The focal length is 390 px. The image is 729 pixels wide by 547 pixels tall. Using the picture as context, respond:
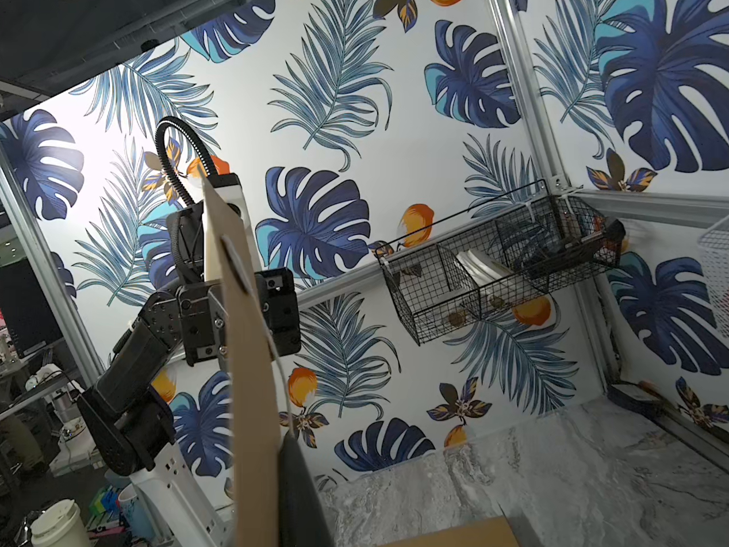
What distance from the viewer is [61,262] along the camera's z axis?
0.70 meters

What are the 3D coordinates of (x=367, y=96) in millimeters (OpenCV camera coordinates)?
(0, -327, 758)

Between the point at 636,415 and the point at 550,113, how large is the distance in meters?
0.55

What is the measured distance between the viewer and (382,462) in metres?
0.95

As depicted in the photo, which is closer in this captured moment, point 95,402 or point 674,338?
point 95,402

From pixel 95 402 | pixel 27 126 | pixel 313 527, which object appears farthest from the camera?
pixel 27 126

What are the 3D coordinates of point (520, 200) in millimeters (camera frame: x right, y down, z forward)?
(299, -142, 853)

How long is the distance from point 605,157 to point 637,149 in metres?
0.07

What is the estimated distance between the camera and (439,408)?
3.111 feet

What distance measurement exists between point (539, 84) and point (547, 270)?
12.78 inches

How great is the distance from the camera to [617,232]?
701mm

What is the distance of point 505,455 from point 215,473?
0.61 metres

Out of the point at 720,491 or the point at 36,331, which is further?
the point at 36,331

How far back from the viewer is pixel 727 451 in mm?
772

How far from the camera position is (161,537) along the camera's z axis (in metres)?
0.85

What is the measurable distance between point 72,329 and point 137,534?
48.4cm

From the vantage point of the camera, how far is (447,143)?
810mm

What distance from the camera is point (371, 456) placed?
94.5cm

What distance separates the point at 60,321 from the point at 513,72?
3.376 ft

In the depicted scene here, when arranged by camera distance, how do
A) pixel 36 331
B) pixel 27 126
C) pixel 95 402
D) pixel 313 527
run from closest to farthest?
pixel 313 527, pixel 95 402, pixel 27 126, pixel 36 331

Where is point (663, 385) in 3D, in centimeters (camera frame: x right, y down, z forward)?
(53.4, 18.7, 87.5)

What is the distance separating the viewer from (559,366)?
3.171 feet
